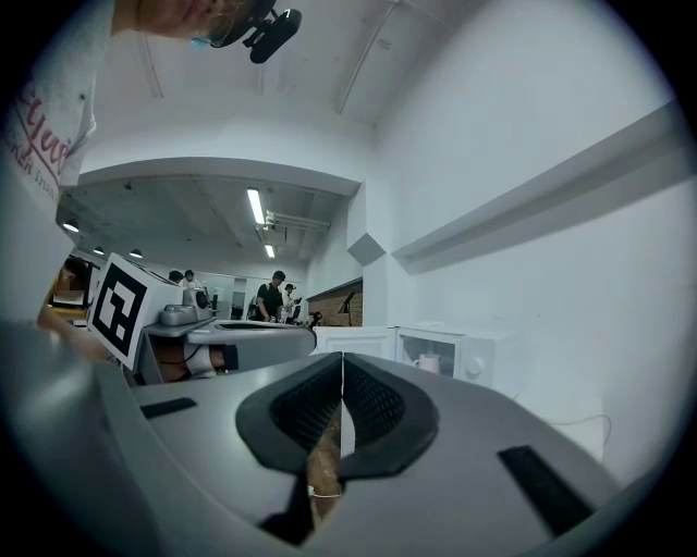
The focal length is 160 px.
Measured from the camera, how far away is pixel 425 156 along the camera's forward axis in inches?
32.65

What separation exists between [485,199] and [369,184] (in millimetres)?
930

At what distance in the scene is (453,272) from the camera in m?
0.802

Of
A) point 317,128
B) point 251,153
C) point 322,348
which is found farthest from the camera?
point 317,128

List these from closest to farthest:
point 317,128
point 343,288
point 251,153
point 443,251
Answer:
1. point 443,251
2. point 251,153
3. point 317,128
4. point 343,288

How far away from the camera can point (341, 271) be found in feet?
7.810

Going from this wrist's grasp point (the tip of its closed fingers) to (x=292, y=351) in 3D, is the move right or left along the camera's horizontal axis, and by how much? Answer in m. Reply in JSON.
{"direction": "left", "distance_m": 0.035}

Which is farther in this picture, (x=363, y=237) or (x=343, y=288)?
(x=343, y=288)

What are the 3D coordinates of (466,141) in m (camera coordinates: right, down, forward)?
(0.570, -0.618, 0.548)

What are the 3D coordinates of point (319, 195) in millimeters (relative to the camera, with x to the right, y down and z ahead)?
(-527, -1500, 3006)

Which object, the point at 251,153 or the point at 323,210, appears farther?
the point at 323,210

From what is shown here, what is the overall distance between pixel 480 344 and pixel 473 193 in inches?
23.49

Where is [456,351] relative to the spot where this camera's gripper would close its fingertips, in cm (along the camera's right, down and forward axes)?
(33.5, 18.6, 29.8)

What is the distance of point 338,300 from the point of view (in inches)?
117.11

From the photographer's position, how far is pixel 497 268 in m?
0.573

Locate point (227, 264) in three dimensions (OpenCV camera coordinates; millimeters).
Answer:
(-4319, -249, 5149)

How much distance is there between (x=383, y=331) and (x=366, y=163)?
1483 mm

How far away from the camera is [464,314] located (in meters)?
0.708

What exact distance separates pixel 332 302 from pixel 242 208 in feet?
10.830

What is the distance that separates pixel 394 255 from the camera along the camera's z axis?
1.144 meters

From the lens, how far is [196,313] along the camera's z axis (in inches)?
4.70

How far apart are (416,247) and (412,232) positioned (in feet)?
0.410

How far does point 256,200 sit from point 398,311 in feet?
9.707

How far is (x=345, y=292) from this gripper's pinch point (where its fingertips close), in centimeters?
256.3

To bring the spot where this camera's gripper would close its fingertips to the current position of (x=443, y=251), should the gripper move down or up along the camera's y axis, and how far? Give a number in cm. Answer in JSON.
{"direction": "up", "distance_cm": 17.1}

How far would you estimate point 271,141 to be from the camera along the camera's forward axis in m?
1.119

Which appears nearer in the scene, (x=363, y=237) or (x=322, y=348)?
(x=322, y=348)
